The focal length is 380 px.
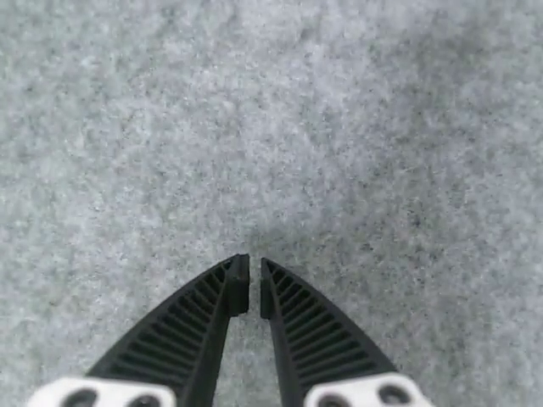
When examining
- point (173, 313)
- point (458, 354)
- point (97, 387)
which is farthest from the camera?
point (458, 354)

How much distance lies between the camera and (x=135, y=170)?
0.452 feet

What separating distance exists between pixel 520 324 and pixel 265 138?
4.37 inches

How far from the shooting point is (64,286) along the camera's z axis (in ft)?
0.440

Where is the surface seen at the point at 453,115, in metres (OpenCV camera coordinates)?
(0.064, -0.032, 0.140)

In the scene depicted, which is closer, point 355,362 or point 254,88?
point 355,362

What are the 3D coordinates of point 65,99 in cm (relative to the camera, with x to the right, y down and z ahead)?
(-7.8, -3.8, 14.0)

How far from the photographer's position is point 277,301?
0.352 feet

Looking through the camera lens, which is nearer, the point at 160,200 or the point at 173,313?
the point at 173,313

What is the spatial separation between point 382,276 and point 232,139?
7.3 centimetres

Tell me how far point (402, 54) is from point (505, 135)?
0.156ft

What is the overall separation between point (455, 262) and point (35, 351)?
151 millimetres

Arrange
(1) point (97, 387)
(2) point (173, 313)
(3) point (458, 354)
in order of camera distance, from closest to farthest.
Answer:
(1) point (97, 387), (2) point (173, 313), (3) point (458, 354)

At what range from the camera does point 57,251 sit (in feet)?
0.445

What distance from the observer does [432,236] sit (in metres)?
0.137

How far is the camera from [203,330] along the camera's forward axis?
0.098 meters

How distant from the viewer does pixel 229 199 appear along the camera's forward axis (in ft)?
0.450

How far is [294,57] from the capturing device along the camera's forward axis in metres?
0.142

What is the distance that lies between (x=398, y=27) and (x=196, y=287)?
0.117 metres

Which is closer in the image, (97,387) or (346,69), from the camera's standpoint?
(97,387)

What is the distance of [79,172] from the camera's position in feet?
0.452

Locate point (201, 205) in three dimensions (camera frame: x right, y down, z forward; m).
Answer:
(-0.028, 0.001, 0.137)

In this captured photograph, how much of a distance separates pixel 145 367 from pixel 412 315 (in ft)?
0.299
